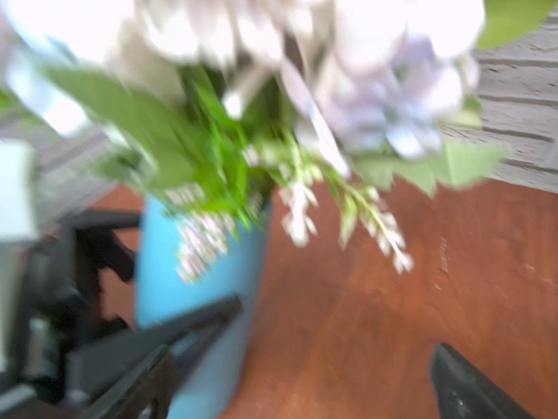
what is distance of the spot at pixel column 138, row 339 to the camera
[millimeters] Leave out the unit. 146
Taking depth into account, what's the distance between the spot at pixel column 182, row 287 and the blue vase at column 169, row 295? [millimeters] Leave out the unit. 10
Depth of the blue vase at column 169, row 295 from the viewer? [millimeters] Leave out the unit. 169
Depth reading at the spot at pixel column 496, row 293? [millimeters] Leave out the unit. 279
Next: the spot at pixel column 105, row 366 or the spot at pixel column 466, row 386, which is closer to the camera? spot at pixel column 466, row 386
